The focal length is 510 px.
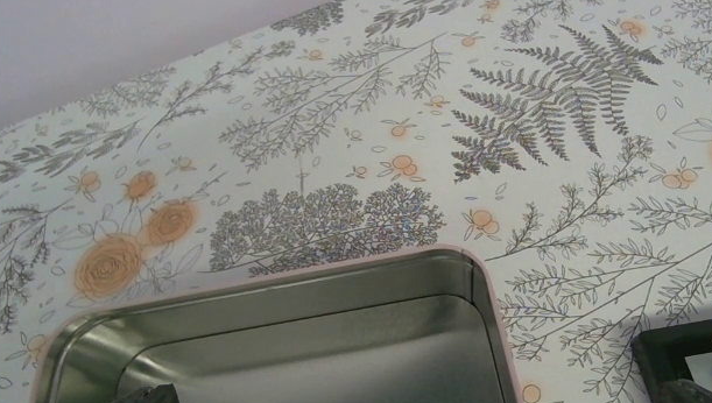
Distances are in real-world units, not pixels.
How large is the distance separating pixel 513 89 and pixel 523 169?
2.46 inches

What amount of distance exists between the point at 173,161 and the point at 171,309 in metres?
0.14

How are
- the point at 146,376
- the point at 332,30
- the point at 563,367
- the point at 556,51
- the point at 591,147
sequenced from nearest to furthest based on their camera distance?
1. the point at 563,367
2. the point at 146,376
3. the point at 591,147
4. the point at 556,51
5. the point at 332,30

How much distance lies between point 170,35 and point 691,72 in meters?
0.35

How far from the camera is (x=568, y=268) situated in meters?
0.24

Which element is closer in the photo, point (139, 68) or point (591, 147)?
point (591, 147)

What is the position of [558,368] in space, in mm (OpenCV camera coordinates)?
(92, 76, 217)

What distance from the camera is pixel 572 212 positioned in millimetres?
258

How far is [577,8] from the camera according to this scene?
34.2 cm

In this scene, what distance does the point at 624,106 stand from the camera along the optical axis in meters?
0.29

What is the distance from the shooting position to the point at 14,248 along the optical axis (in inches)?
12.53

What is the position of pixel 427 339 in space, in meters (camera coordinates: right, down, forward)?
(0.035, 0.066, 0.238)

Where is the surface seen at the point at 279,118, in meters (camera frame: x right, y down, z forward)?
(-0.049, -0.053, 0.337)

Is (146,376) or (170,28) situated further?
(170,28)

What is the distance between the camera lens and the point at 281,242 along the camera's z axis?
284 millimetres

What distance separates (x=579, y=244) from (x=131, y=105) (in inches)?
12.18

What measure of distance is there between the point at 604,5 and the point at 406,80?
0.489 feet

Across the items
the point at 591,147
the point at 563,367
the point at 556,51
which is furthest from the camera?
the point at 556,51

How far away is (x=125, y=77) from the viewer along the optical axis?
398 millimetres

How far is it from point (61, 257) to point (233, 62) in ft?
0.56

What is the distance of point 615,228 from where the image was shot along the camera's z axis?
0.815 feet

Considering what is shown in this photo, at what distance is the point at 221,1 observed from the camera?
37.9cm

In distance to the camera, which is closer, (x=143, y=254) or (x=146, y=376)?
(x=146, y=376)
